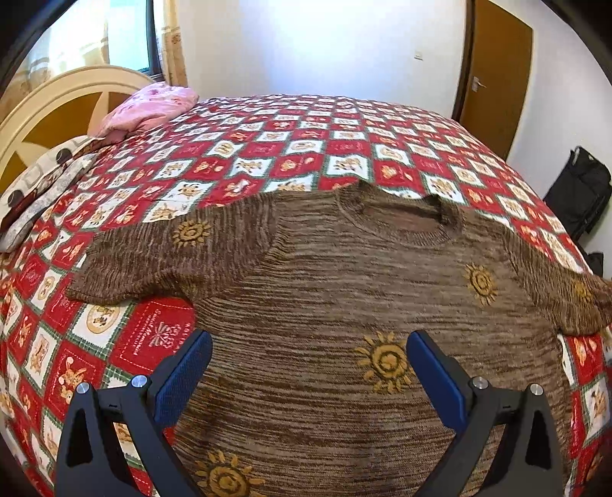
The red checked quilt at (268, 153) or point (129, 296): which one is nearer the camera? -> point (129, 296)
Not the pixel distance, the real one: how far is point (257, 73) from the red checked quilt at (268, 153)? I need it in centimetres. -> ~192.8 centimetres
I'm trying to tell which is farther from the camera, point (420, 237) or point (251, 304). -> point (420, 237)
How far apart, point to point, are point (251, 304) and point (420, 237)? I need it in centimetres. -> ~21.5 centimetres
